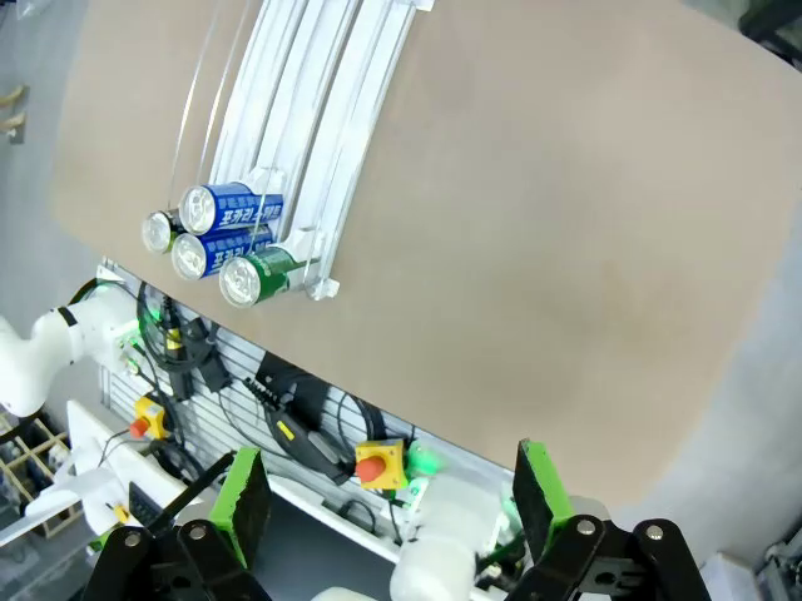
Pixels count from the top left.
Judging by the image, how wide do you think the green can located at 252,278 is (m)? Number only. 0.047
